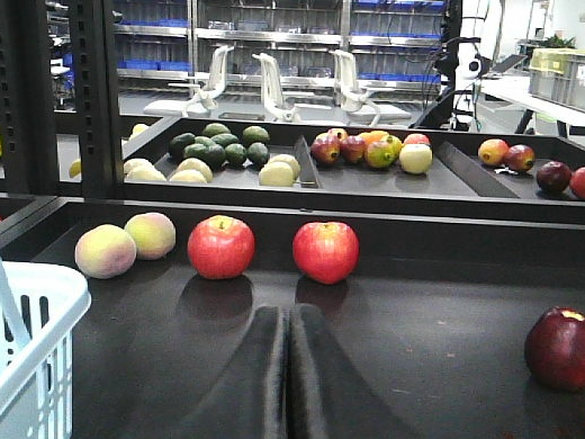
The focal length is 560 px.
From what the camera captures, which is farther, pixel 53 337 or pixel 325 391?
pixel 53 337

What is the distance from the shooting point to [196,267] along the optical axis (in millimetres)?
798

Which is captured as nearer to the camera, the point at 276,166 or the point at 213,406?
the point at 213,406

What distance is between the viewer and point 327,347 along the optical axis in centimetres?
9.8

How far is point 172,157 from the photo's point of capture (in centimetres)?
146.3

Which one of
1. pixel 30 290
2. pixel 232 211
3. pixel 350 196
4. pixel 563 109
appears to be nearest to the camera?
pixel 30 290

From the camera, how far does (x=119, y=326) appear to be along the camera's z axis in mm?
685

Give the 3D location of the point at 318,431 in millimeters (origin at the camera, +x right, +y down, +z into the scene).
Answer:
(3, 27, 73)

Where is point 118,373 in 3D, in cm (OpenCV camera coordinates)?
(-18.6, 16.4, 60.1)

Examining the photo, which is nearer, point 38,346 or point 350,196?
point 38,346

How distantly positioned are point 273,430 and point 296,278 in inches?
30.30

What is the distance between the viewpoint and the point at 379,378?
0.612 meters

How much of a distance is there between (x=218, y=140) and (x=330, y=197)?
0.593 metres

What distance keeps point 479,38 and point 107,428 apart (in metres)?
2.181

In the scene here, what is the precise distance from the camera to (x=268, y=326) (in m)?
0.107

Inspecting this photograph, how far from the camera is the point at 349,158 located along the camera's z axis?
4.945 feet

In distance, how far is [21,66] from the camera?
90.2cm

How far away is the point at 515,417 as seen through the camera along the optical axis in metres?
0.562

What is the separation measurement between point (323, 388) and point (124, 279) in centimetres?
76.7

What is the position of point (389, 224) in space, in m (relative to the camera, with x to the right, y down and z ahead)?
(0.158, 0.008, 0.911)

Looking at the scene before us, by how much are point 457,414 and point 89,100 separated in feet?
2.302

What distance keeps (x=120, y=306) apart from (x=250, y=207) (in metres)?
0.278

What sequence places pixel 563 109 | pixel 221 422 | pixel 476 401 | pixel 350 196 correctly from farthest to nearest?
pixel 563 109 → pixel 350 196 → pixel 476 401 → pixel 221 422
